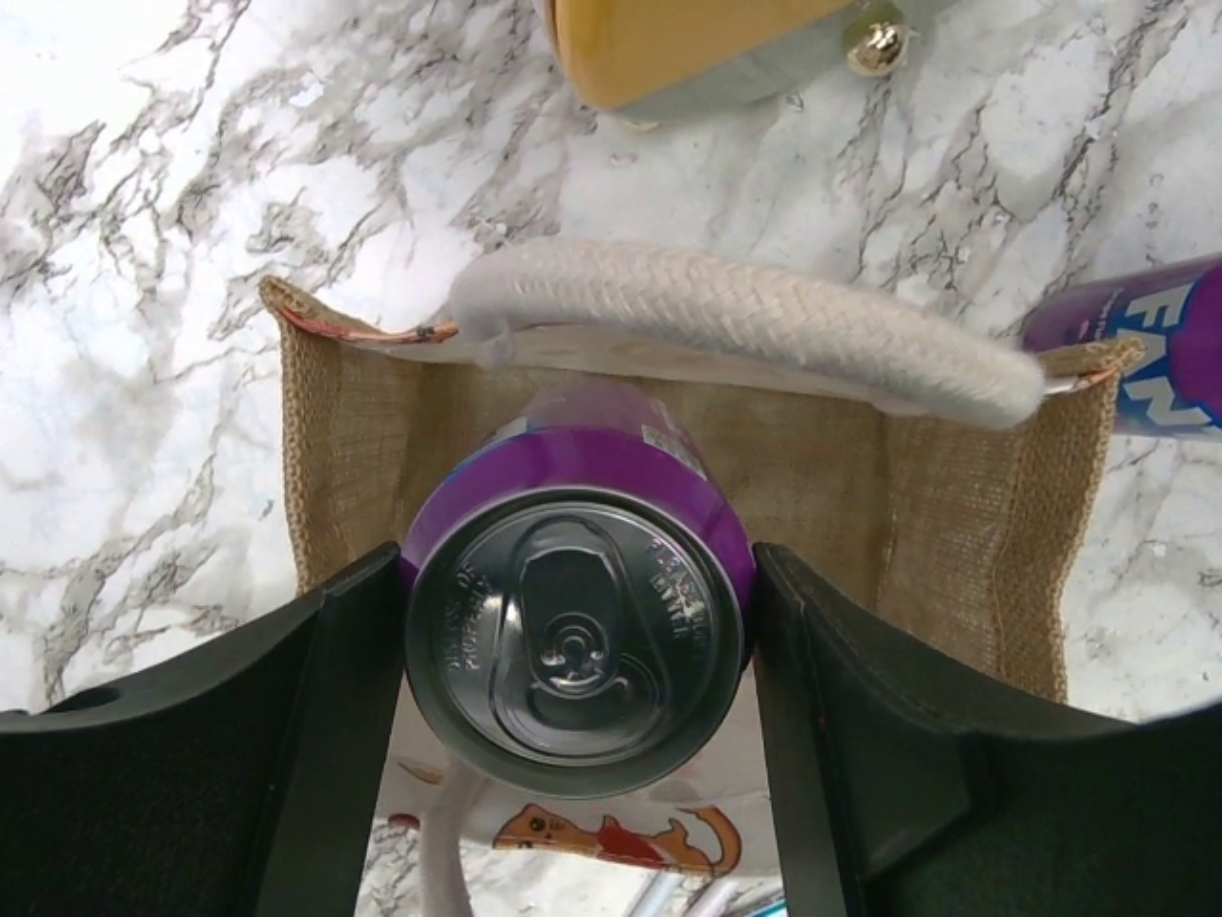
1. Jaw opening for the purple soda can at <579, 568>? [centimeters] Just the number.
6.2
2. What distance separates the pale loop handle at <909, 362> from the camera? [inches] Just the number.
3.3
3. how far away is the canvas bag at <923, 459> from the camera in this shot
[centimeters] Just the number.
26.3
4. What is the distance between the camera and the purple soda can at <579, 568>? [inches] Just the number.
4.6
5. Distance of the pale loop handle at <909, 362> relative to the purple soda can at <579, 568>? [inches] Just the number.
2.3
